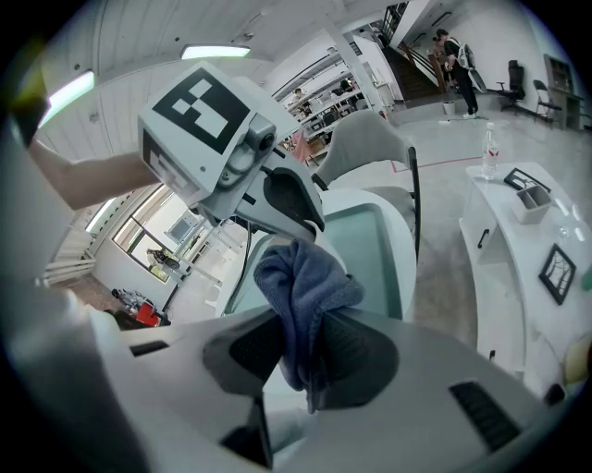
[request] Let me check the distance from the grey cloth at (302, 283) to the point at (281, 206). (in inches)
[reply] About 3.2 inches.
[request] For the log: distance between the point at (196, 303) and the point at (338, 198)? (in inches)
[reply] About 108.6 inches.
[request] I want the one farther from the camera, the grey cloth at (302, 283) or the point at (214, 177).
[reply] The grey cloth at (302, 283).
